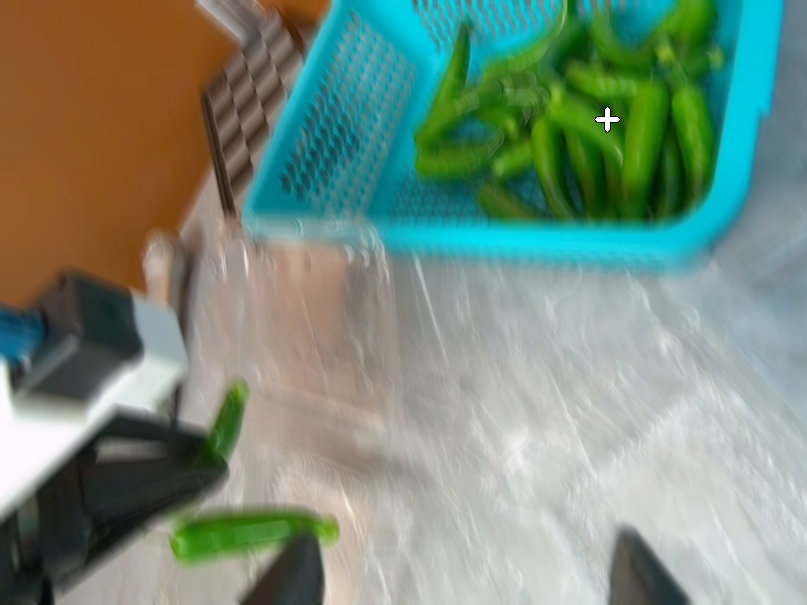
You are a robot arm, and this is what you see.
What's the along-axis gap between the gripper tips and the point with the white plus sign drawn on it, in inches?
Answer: ~10.8 in.
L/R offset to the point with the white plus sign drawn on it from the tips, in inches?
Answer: Right by 3.5 in.
